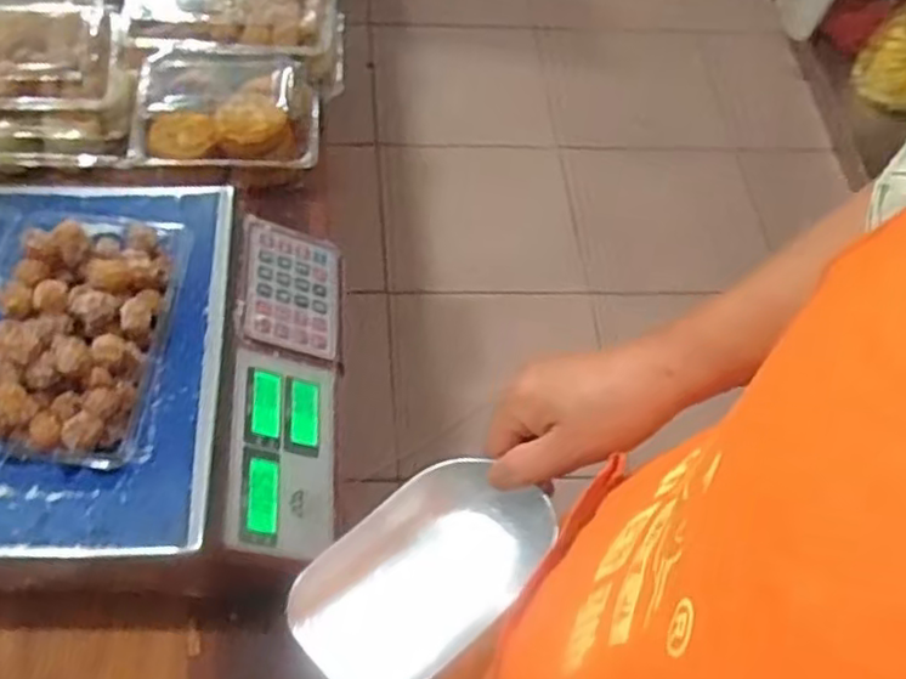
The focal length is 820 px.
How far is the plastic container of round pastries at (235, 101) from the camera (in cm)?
81.6
